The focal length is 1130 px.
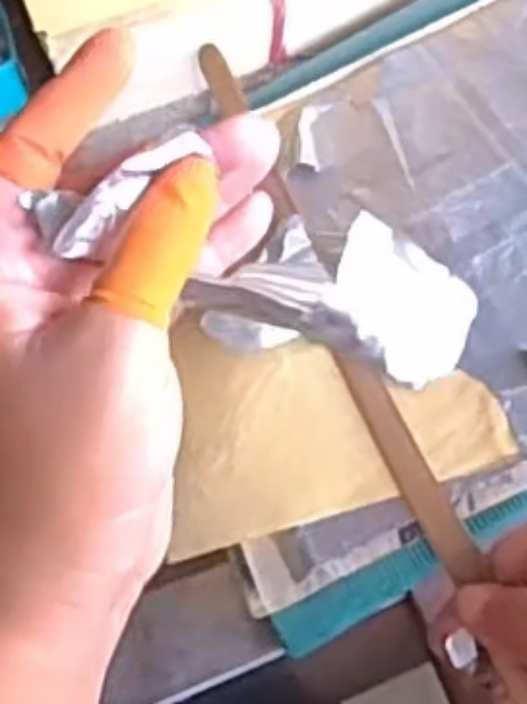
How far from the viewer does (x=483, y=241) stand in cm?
43.8

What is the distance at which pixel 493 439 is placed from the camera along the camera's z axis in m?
0.405

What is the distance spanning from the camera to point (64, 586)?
0.278 meters

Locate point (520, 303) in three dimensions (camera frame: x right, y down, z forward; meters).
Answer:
(0.096, -0.018, 0.424)

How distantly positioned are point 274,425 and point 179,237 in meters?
0.164

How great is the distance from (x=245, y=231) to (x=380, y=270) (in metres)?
0.042

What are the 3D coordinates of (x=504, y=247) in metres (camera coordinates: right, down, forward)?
(0.094, -0.040, 0.435)

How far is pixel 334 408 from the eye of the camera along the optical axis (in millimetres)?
429

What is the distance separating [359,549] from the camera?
40.7 cm

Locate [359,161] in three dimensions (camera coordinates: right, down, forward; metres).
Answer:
(0.041, -0.081, 0.476)

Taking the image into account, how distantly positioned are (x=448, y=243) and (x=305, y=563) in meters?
0.132

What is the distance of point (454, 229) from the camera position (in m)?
0.444

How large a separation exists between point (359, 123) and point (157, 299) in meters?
0.233

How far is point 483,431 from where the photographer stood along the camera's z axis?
1.336 feet

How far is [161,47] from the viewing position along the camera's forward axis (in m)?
0.523

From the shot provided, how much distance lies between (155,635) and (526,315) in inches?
7.08

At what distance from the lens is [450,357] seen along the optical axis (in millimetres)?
340
